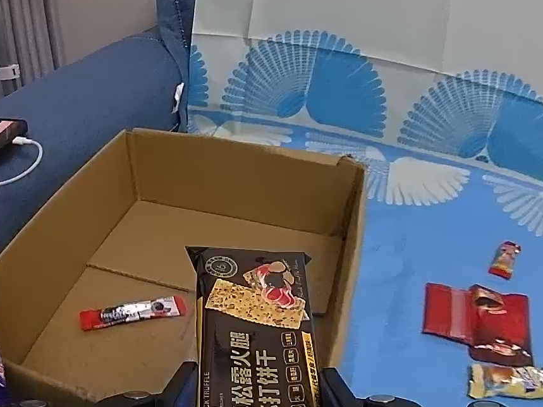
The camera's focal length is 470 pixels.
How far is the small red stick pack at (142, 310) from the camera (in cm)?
46.6
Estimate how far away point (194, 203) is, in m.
0.57
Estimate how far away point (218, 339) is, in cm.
14.7
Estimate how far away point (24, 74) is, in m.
0.95
